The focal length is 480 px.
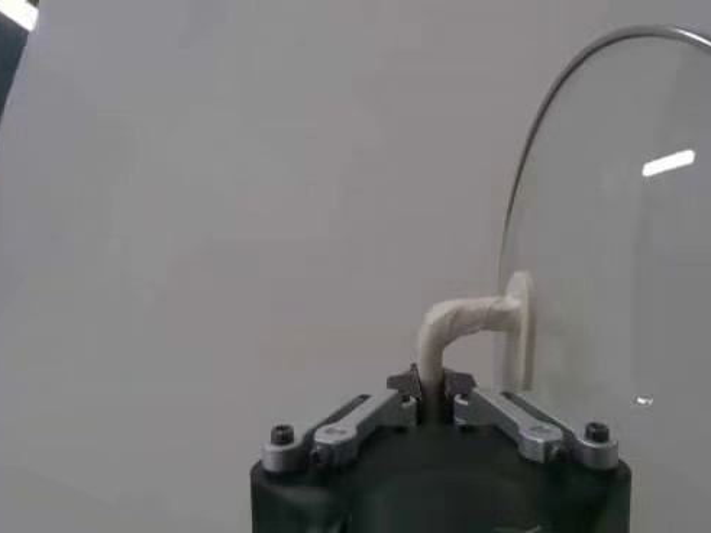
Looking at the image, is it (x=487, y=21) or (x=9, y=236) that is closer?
(x=487, y=21)

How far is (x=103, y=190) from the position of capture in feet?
2.48

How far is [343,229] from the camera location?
1.942 ft

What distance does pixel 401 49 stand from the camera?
59.3 cm

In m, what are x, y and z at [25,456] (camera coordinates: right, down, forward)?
(-0.472, 0.274, 0.725)

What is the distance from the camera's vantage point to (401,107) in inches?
22.96

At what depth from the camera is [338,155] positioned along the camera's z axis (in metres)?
0.61

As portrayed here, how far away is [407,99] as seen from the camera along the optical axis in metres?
0.58

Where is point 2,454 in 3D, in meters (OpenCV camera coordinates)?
(-0.515, 0.275, 0.744)

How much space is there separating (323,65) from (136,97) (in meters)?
0.32

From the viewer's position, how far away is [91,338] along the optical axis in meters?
0.72

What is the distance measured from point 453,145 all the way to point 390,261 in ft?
0.51

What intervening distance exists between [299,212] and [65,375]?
426 millimetres

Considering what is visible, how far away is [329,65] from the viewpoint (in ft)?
2.08

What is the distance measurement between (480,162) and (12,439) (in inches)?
30.37

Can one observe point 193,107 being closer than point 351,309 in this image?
No

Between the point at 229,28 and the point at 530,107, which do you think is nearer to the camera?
the point at 530,107

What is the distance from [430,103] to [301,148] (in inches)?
7.01

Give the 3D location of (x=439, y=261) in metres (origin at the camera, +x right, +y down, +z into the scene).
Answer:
(0.096, -0.006, 0.538)

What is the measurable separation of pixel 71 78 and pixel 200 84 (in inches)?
10.41

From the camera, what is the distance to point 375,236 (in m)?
0.57
